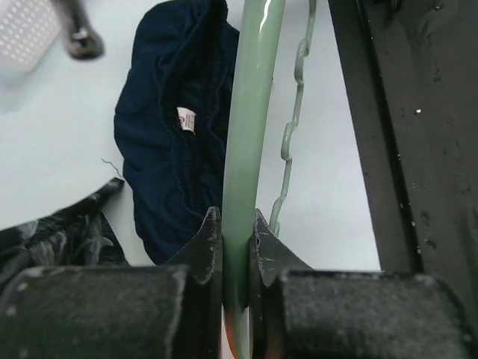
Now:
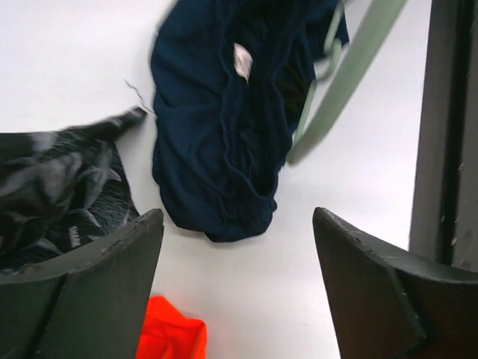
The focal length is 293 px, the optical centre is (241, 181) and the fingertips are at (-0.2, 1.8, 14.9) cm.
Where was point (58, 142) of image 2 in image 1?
[40, 227]
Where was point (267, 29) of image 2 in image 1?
[202, 86]
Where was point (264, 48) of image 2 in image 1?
[202, 102]
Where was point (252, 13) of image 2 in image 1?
[182, 78]
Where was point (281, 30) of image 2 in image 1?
[210, 84]
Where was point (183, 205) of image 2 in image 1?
[165, 254]
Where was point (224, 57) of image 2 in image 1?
[165, 121]
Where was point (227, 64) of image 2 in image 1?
[169, 126]
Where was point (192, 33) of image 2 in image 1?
[141, 106]
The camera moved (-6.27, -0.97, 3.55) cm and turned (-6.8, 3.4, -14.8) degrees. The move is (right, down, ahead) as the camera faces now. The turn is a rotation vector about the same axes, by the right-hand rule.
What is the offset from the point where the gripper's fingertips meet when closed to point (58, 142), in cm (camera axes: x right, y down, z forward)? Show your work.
In image 1: (40, 227)
Lens distortion: small
With the camera's turn undone = (40, 227) rotated by (6.8, -3.4, 14.8) degrees = (13, 136)
Disparity in x = 13 − 58 = -45 px
Pixels from centre = 13 − 241 = -228 px
Depth = (focal length × move right − pixels from centre × move ahead) / disparity = (293 × (-6.27) − (-228) × 3.55) / (-45) = (-1837.11 − (-809.4)) / (-45) = -1027.71 / (-45) = 22.8 cm
Right of the camera ≈ -14.4 cm
Down from the camera ≈ -3.1 cm
Offset = (right, down, depth) − fingertips = (-14.4, -3.1, 22.8) − (-0.2, 1.8, 14.9) = (-14.2, -4.9, 7.9) cm
Would the fingertips close on that exact spot? no
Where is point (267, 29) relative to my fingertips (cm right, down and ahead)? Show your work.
In image 1: (202, 86)
Lens distortion: small
With the camera's turn undone = (202, 86) rotated by (6.8, -3.4, 14.8) degrees = (214, 36)
Disparity in x = 214 − 267 = -53 px
Pixels from centre = 214 − 241 = -27 px
Depth = (focal length × move right − pixels from centre × move ahead) / disparity = (293 × (-6.27) − (-27) × 3.55) / (-53) = (-1837.11 − (-95.85)) / (-53) = -1741.26 / (-53) = 32.9 cm
Right of the camera ≈ 3.0 cm
Down from the camera ≈ -17.3 cm
Offset = (right, down, depth) − fingertips = (3.0, -17.3, 32.9) − (-0.2, 1.8, 14.9) = (3.2, -19.1, 18.0) cm
Would the fingertips close on that exact spot? no
